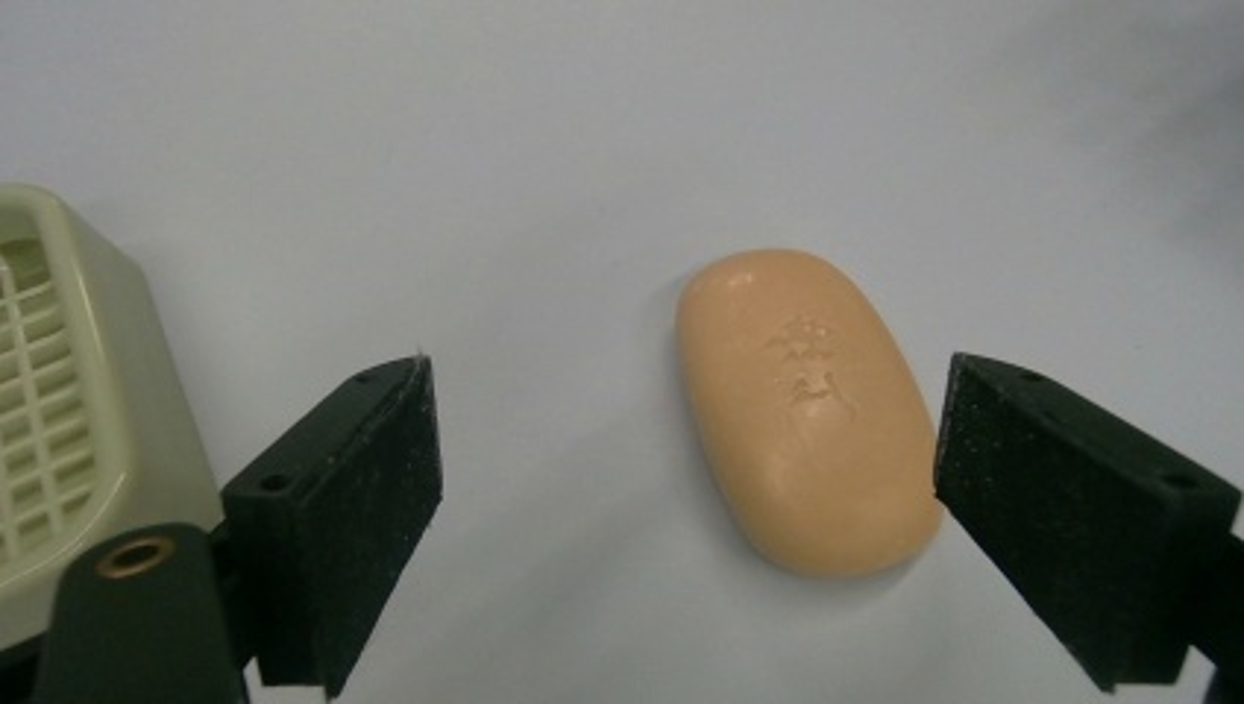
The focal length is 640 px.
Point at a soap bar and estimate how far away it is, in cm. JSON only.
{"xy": [811, 412], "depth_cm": 14.9}
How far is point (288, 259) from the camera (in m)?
0.20
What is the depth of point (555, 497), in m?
0.16
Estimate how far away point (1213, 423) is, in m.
0.18
